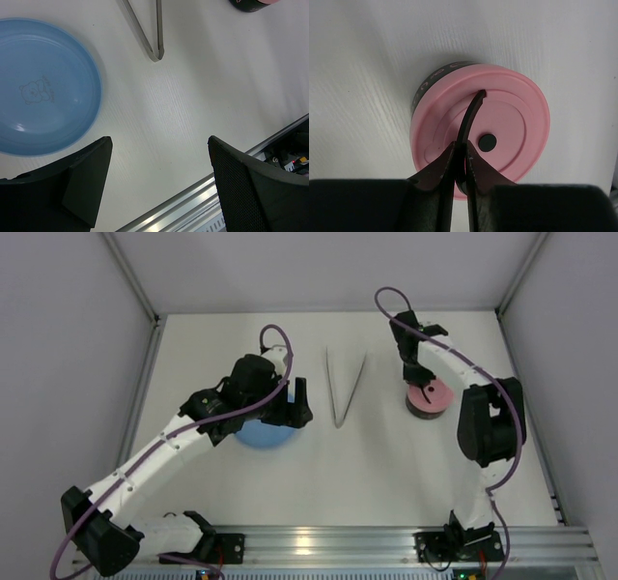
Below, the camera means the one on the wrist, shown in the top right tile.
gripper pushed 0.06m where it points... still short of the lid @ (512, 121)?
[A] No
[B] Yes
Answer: [A]
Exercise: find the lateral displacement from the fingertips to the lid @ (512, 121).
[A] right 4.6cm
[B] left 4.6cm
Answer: [A]
